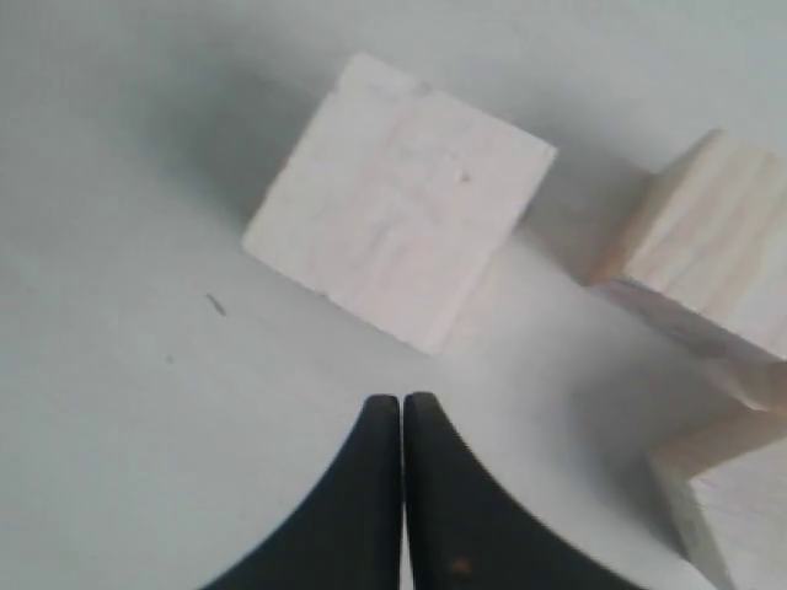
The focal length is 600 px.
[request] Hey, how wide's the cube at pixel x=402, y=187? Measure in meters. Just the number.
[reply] 0.075
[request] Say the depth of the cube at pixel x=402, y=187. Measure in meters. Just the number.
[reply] 0.202
